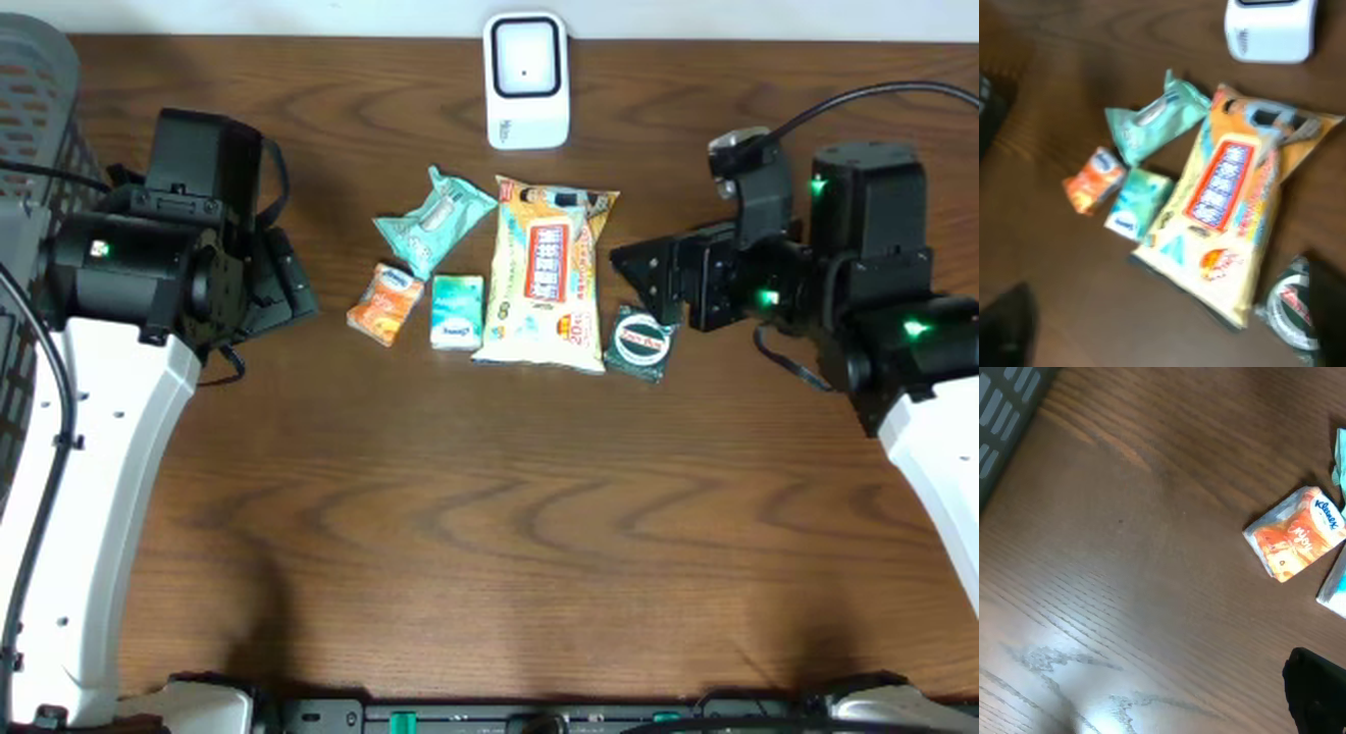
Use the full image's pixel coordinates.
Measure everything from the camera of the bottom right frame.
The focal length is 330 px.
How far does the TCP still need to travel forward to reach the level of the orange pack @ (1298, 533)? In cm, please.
18.2 cm
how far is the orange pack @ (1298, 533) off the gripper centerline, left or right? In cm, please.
right 14.8 cm
